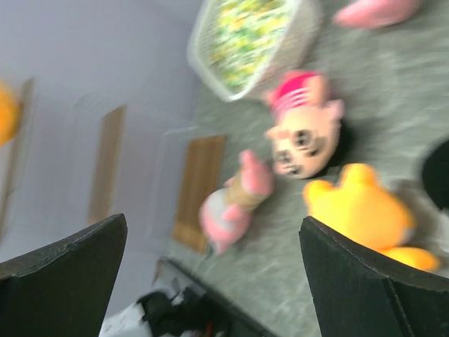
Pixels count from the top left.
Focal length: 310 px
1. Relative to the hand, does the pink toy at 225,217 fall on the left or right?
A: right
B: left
A
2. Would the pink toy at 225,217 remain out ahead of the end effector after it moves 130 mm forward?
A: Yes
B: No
A
